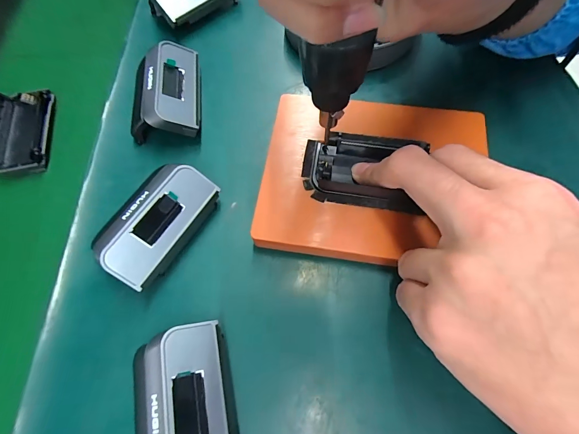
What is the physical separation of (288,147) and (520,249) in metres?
0.139

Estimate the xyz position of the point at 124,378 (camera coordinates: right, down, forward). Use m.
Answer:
(-0.087, 0.086, 0.169)

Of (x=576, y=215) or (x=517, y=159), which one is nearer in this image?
(x=576, y=215)

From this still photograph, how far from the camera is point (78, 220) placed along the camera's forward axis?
20.3 centimetres

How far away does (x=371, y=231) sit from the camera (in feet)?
0.600

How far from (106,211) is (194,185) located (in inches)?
2.48

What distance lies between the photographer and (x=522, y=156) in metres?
0.212

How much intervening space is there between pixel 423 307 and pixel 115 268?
0.153 m

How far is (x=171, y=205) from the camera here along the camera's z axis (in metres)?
0.188

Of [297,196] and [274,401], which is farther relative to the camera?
[297,196]

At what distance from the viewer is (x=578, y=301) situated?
0.101 m

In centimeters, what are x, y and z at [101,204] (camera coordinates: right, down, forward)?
(-12.2, -0.8, 20.7)

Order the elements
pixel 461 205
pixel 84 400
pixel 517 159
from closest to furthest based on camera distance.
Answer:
pixel 461 205 < pixel 84 400 < pixel 517 159

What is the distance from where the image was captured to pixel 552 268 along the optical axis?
0.345ft

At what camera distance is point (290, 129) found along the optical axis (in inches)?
8.40

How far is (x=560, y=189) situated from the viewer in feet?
0.398

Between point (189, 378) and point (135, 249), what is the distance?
2.92 inches

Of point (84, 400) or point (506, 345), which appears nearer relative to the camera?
point (506, 345)

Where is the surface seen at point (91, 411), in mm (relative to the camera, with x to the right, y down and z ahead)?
(-100, 99, 161)

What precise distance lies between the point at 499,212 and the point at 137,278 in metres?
0.174

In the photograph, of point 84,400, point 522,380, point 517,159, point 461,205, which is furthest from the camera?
point 517,159

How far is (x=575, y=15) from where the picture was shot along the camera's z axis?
0.656ft
